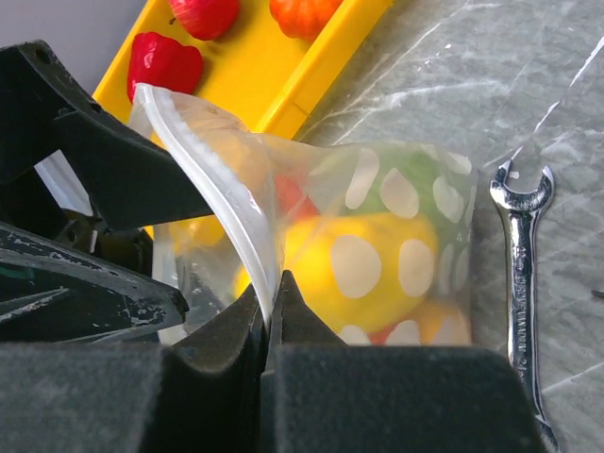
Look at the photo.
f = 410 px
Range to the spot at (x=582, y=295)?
About 28.6 cm from the camera.
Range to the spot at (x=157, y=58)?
About 43.1 cm from the camera.
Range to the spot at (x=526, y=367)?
About 29.2 cm from the camera.
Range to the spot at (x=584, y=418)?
About 27.6 cm from the camera.
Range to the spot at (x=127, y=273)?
About 13.1 cm from the camera.
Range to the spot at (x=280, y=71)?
About 43.1 cm from the camera.
